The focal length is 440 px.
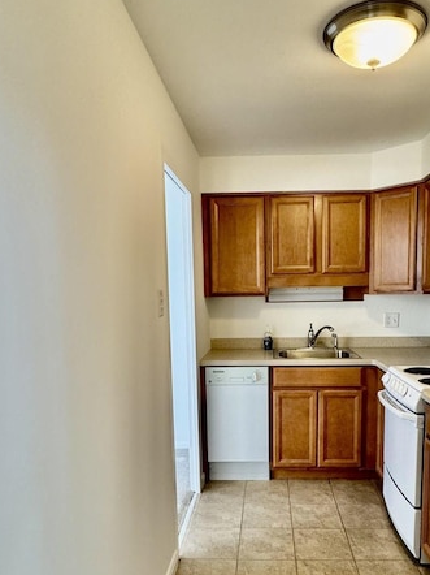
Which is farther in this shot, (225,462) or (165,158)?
(225,462)

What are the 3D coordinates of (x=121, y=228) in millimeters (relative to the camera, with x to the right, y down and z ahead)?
(-307, -184, 1579)

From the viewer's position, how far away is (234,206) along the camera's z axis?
3.58 m

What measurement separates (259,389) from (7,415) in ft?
8.25

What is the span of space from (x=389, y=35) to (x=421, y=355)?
2205 mm

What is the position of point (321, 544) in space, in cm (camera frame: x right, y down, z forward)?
(61, 146, 231)

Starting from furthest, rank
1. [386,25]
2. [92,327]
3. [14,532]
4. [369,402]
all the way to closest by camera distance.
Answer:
[369,402] → [386,25] → [92,327] → [14,532]

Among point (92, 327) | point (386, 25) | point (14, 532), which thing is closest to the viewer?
point (14, 532)

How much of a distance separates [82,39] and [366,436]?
2.86m

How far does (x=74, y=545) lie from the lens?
1.08 meters

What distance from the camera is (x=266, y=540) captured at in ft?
7.83

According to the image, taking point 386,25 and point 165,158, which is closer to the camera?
point 386,25

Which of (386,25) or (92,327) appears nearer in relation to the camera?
(92,327)

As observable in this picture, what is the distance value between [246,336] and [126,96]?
2.40 m

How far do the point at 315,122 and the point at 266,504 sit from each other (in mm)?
2512

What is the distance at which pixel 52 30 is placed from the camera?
117cm

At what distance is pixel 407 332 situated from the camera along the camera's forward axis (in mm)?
3537

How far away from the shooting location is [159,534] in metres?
1.91

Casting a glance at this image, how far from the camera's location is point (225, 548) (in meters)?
2.34

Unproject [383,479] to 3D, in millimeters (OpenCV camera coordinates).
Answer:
(1104, 1257, 2671)

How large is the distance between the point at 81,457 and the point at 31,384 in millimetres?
325

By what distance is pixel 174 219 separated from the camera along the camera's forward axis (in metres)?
3.61

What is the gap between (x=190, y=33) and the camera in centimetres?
195
